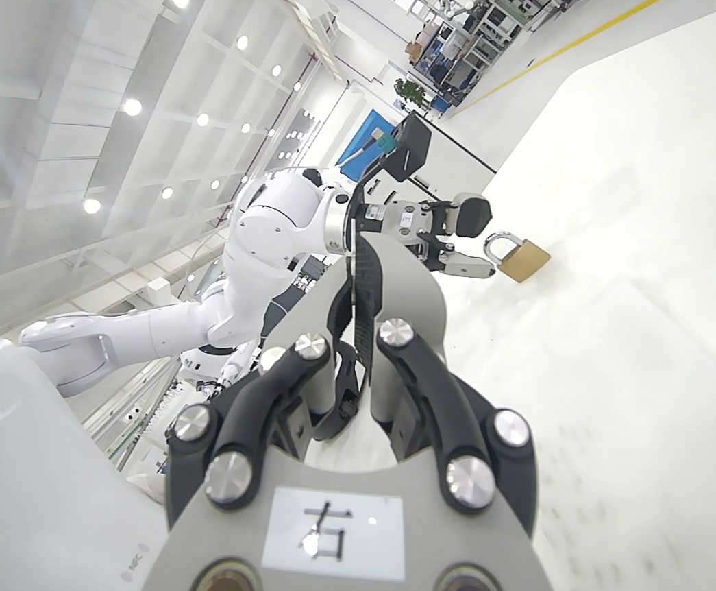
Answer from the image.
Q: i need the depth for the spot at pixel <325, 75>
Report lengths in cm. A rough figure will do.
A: 548
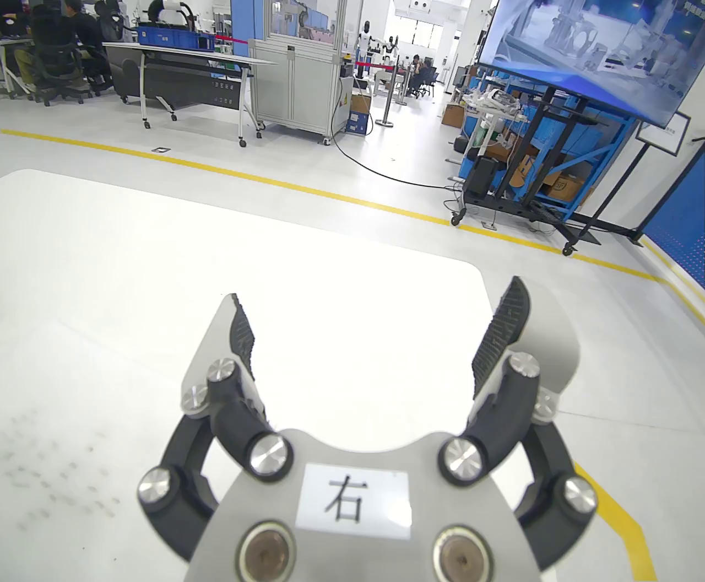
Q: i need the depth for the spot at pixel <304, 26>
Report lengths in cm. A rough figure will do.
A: 290
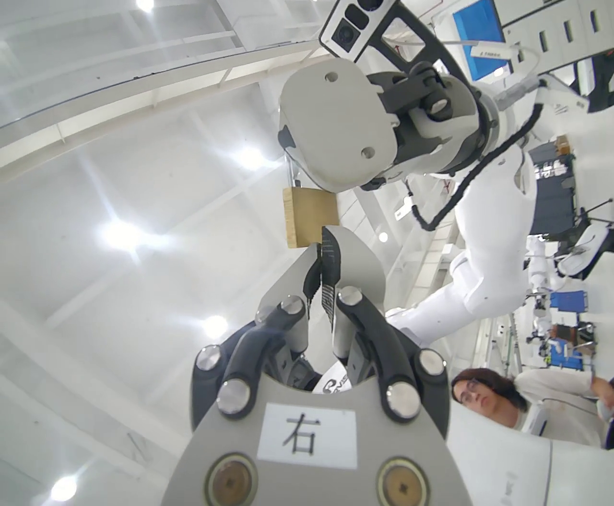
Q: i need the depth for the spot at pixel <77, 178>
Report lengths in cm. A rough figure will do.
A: 206
